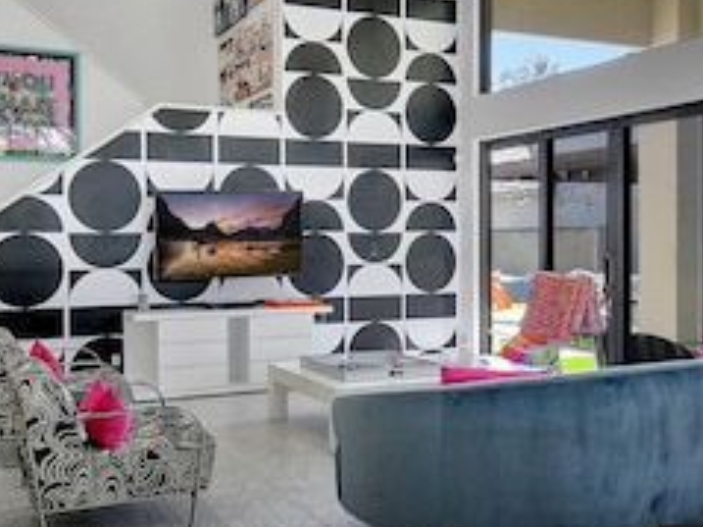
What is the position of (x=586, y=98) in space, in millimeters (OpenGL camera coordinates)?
(1992, 1414, -7108)

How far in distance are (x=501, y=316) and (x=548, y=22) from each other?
2.95 meters

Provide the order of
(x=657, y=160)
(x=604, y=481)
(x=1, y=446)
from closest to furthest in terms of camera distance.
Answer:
1. (x=604, y=481)
2. (x=1, y=446)
3. (x=657, y=160)

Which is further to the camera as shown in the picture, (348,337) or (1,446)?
(348,337)

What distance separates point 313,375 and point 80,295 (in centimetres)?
277

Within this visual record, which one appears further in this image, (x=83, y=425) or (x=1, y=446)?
(x=1, y=446)

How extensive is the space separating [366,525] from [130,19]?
26.4 feet

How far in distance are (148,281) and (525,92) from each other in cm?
396

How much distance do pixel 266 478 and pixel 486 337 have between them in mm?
4553

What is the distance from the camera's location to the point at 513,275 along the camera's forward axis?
332 inches

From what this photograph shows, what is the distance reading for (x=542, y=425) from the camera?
10.5 ft

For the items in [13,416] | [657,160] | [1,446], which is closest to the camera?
[13,416]

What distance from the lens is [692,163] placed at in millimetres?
6194

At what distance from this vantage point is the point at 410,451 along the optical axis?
3212mm

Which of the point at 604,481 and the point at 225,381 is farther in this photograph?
the point at 225,381

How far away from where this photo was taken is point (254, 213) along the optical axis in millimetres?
7724

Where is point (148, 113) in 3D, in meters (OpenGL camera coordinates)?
(-1.87, 1.37, -7.39)

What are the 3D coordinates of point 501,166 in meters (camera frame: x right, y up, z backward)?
(1.52, 1.01, -8.51)

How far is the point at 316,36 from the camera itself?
810cm

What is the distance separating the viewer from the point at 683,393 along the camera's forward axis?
11.2 ft

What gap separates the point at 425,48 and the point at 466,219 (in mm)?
1846

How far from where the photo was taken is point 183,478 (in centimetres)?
366

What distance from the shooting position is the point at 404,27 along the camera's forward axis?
27.9 feet
